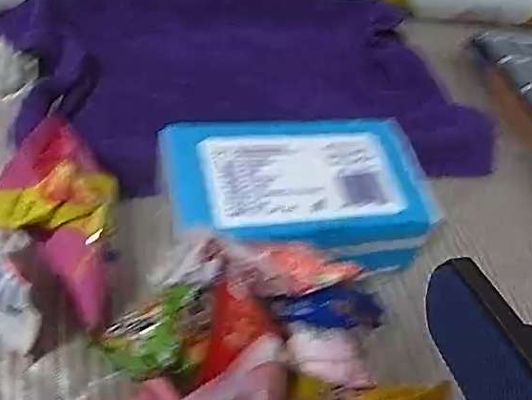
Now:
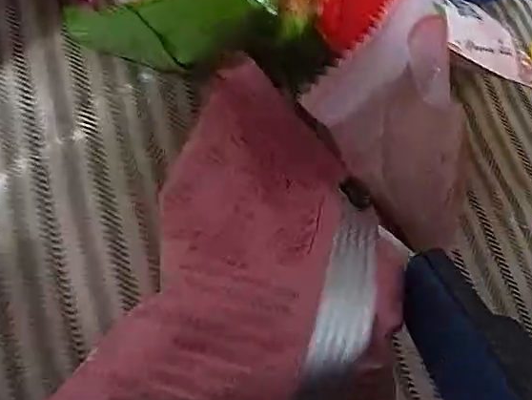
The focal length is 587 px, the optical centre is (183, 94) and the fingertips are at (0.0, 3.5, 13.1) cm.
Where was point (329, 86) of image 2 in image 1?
[193, 399]
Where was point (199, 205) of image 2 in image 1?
out of view
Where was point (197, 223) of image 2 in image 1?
out of view
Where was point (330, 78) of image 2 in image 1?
[194, 395]
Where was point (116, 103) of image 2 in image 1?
[104, 383]
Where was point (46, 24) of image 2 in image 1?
[72, 333]
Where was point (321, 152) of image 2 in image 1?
out of view
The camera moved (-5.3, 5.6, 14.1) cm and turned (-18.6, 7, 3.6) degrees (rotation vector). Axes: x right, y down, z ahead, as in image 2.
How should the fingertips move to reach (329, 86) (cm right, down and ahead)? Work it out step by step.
In image 1: (193, 399)
Lens distortion: noticeable, but triangulation still works here
With the camera's turn undone = (193, 399) rotated by (18.6, -7, -3.6) degrees = (135, 187)
Shift in x = 135 - 329 = -194 px
Pixels from centre = 135 - 183 = -48 px
Depth = (focal length * move right - pixels from centre * move ahead) / shift = (587 * (-5.3) - (-48) * 14.1) / (-194) = (-3111.1 - (-676.8)) / (-194) = -2434.3 / (-194) = 12.5 cm
Right of the camera = (x - centre x) * depth / focal length = (329 - 183) * 12.5 / 587 = 3.1 cm
Down from the camera = (y - centre y) * depth / focal length = (86 - 94) * 12.5 / 587 = -0.2 cm
Offset = (right, down, depth) - fingertips = (3.1, -0.2, 12.5) - (0.0, 3.5, 13.1) = (3.1, -3.7, -0.6) cm
Between the fingers? no
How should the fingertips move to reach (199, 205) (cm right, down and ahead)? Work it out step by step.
In image 1: out of view, so can't triangulate
Depth: about 11.9 cm
Right of the camera = (x - centre x) * depth / focal length = (199 - 183) * 11.9 / 587 = 0.3 cm
Down from the camera = (y - centre y) * depth / focal length = (205 - 94) * 11.9 / 587 = 2.3 cm
Offset = (right, down, depth) - fingertips = (0.3, 2.3, 11.9) - (0.0, 3.5, 13.1) = (0.3, -1.2, -1.2) cm
Between the fingers? maybe
